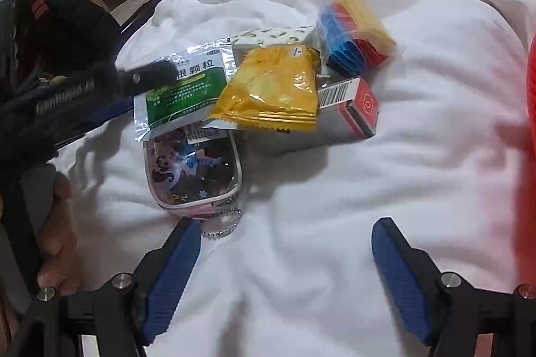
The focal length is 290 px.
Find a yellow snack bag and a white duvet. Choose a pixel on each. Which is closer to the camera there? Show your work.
Yellow snack bag: at (271, 91), depth ≈ 16.6 cm
White duvet: at (285, 340), depth ≈ 11.8 cm
Comparison: 11.8 < 16.6
Closer: white duvet
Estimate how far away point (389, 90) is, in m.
0.173
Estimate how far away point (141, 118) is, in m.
0.190
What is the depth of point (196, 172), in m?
0.181
